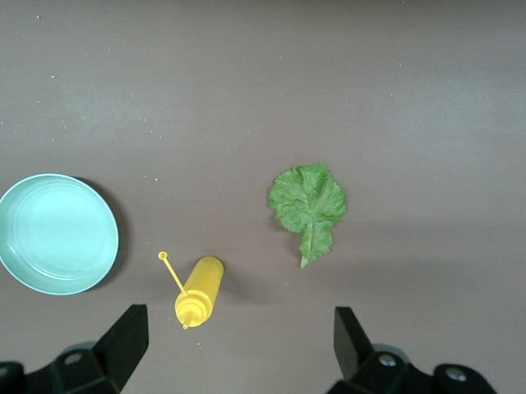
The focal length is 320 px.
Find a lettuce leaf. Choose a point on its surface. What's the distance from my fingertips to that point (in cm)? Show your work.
Where the fingertips would meet: pixel (244, 313), depth ≈ 16.4 cm
Lettuce leaf: pixel (306, 197), depth ≈ 51.2 cm
Forward = object depth - fingertip depth = 51.2 - 16.4 = 34.8 cm
Right of the fingertips ≈ 7.7 cm
Down from the fingertips ≈ -6.1 cm
Total distance = sqrt(forward^2 + right^2 + down^2) = sqrt(34.8^2 + 7.7^2 + (-6.1)^2) = 36.2 cm
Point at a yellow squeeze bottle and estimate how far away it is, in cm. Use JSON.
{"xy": [194, 303], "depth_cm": 38.7}
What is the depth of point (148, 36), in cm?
48.7
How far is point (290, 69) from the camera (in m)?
0.49
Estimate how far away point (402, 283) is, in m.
0.54
